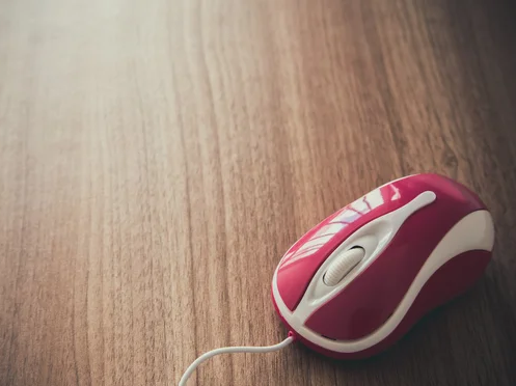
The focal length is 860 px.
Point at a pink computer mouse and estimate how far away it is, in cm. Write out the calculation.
Pixel: (382, 264)
Edges: (287, 324), (482, 203)
Size in pixels = sqrt((482 - 287)**2 + (324 - 203)**2) = 229 px
True size ~ 8.7 cm
Distance from the camera = focal length * true size / size in pixels = 860 * 8.7 / 229 = 32.7 cm
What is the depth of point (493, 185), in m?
0.365
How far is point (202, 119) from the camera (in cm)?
38.8
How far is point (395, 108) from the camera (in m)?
0.385
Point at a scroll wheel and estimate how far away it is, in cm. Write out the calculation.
Pixel: (343, 266)
Edges: (325, 282), (362, 248)
Size in pixels = sqrt((362 - 325)**2 + (282 - 248)**2) = 50 px
True size ~ 1.9 cm
Distance from the camera = focal length * true size / size in pixels = 860 * 1.9 / 50 = 32.7 cm
